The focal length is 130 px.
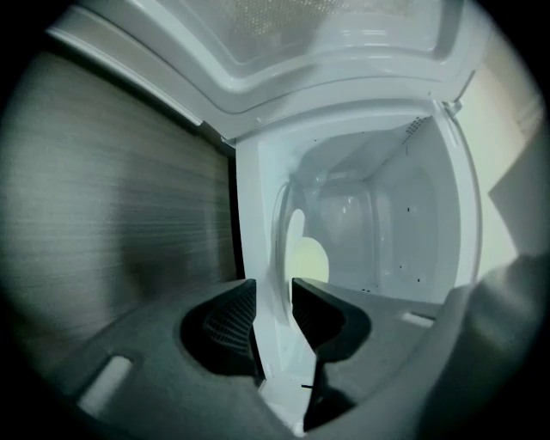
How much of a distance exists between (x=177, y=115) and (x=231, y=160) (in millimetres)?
78

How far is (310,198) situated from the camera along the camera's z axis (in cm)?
34.7

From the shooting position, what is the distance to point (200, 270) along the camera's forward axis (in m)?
0.10

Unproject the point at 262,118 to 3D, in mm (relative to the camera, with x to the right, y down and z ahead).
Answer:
(-11, -89, 97)

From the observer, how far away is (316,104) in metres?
0.08

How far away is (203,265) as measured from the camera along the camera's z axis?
102 mm

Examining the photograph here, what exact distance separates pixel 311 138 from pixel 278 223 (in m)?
0.10

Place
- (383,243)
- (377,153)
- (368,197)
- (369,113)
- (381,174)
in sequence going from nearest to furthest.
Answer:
1. (369,113)
2. (377,153)
3. (381,174)
4. (383,243)
5. (368,197)

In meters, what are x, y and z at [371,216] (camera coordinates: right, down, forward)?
(0.252, -0.007, 0.294)

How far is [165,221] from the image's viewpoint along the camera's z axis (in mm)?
76

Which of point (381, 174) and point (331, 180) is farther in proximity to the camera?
point (331, 180)

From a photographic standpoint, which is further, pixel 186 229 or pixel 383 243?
pixel 383 243

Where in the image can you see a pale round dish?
(296, 249)

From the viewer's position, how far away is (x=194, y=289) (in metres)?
0.09

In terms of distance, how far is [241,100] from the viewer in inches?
3.08

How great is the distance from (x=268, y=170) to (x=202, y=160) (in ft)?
0.22

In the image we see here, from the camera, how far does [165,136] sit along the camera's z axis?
0.07 m

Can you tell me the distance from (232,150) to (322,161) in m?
0.16
